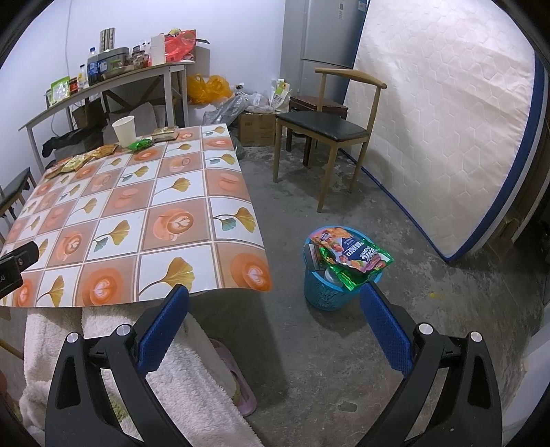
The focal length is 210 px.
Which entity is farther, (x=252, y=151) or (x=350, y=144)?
(x=252, y=151)

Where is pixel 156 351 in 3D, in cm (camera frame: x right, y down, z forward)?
(-4.7, 5.1, 6.6)

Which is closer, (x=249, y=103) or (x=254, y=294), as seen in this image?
(x=254, y=294)

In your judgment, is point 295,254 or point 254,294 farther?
point 295,254

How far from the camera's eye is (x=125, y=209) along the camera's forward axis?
0.294 m

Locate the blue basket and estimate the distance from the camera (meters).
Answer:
(325, 292), 0.569 meters

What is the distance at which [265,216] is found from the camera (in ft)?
3.358

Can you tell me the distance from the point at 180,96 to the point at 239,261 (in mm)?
1765

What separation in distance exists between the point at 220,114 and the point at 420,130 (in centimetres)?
132.6

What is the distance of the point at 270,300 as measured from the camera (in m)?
0.713

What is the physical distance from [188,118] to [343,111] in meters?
1.161

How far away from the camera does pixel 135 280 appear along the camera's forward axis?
0.668ft

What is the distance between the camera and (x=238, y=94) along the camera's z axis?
1.738m

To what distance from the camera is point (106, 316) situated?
172 millimetres

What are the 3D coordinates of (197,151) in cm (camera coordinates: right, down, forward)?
(-17.6, -17.7, 45.8)

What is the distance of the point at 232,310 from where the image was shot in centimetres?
67.2

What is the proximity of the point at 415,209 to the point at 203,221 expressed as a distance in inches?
48.37

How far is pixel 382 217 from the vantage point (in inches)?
42.98
